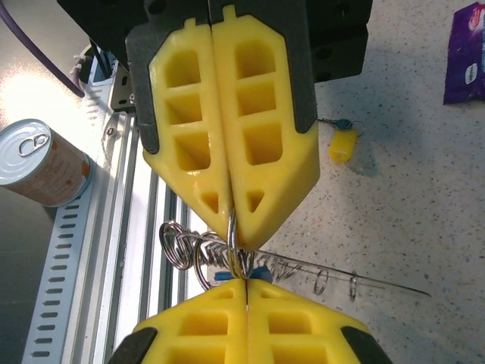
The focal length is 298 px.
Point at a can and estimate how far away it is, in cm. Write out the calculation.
Location: (42, 163)
Endpoints: (26, 196), (54, 131)
Apparent span = sqrt((54 - 26)^2 + (196 - 131)^2) = 71 px
Physical span: about 7.1 cm
Depth = focal length * physical span / apparent span = 298 * 7.1 / 71 = 29.8 cm
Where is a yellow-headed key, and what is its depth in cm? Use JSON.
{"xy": [343, 143], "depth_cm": 29.6}
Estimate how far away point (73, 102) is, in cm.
39.8
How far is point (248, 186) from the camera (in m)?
0.08
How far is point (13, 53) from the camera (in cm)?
46.7
